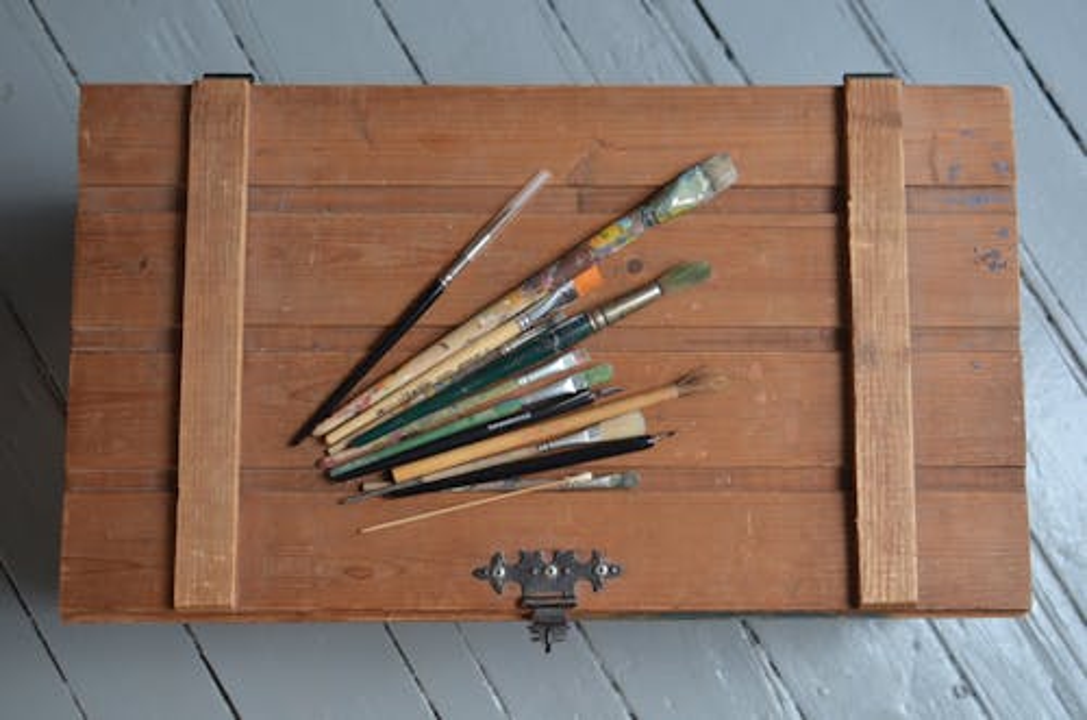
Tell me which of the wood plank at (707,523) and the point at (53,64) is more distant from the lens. point at (53,64)
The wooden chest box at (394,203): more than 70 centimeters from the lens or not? yes
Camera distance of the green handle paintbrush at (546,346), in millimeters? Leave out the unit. 1166
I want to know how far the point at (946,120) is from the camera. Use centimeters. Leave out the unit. 118.1
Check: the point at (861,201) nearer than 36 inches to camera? no
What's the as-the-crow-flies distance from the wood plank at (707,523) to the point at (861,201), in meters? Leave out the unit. 0.216
